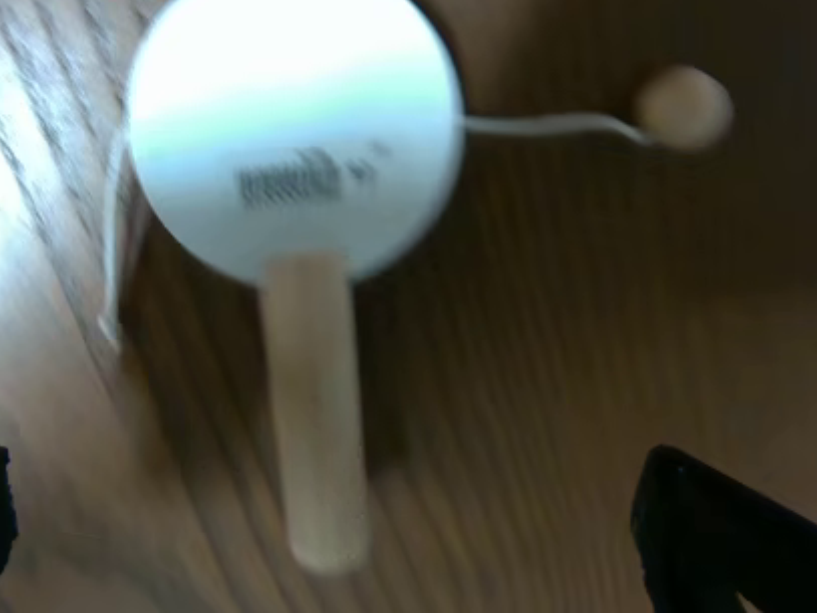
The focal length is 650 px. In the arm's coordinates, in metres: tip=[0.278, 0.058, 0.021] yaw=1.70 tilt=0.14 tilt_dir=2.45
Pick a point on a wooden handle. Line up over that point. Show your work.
Wooden handle: at (306, 304)
Where the gripper would land: (297, 410)
Offset right in the image: about 0.001 m
Offset up in the image: about 0.019 m
Image right, in the arm's axes = (cos(yaw), sin(yaw)) = (cos(1.70), sin(1.70)) = (-0.129, 0.992)
Image up, in the arm's axes = (-sin(yaw), cos(yaw)) = (-0.992, -0.129)
Move = offset right * image right + offset up * image up = 0.001 * (-0.129, 0.992) + 0.019 * (-0.992, -0.129) = (-0.019, -0.001) m
New position = tip + move = (0.278, 0.058) + (-0.019, -0.001) = (0.259, 0.057) m
Length of the move = sqrt((-0.019)^2 + (-0.001)^2) = 0.019 m
Lined up already (within 0.02 m)? 0.019 < 0.02, so yes
